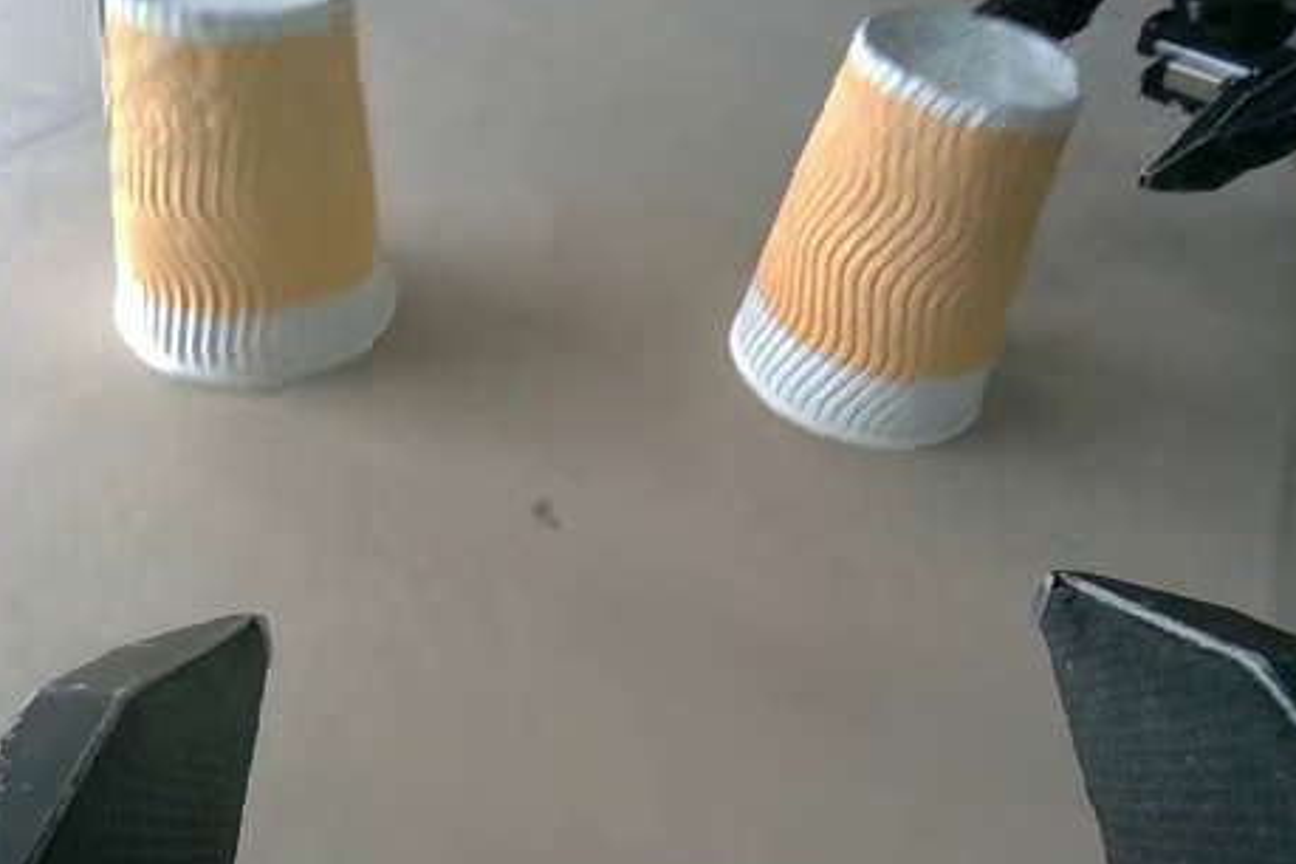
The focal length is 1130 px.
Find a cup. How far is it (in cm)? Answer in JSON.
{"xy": [871, 323], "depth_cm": 26.4}
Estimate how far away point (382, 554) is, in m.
0.229
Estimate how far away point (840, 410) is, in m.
0.276
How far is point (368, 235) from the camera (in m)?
0.271
